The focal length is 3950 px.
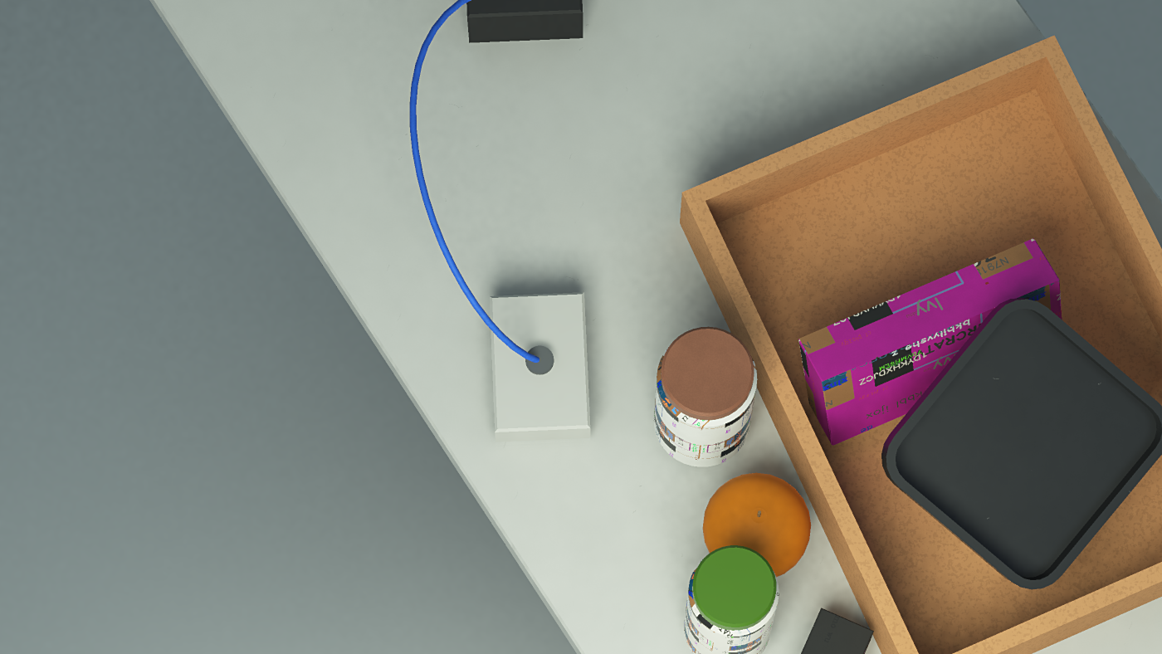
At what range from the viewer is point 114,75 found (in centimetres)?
375.5

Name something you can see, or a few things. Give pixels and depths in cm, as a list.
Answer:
- box [912,339]: 281.3 cm

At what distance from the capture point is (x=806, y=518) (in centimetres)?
282.4

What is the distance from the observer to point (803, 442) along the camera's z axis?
2.816 m

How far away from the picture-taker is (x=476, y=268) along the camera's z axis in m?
2.929

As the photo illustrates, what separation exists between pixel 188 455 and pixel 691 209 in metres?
0.929

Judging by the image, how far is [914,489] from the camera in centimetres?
278.5

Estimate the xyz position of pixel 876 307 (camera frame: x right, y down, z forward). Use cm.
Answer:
(21.2, -1.4, 283.2)

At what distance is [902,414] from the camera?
2880 mm

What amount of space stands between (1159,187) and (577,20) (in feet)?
3.160

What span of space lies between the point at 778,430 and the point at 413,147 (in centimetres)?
34.0

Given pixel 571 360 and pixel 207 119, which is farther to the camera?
pixel 207 119

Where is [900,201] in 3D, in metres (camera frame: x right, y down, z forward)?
(0.238, -0.094, 2.940)

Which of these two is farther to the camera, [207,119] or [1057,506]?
[207,119]

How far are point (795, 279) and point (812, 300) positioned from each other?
0.069ft

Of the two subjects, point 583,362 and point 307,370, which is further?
point 307,370

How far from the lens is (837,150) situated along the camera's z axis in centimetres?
289.0

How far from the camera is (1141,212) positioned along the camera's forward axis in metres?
2.863
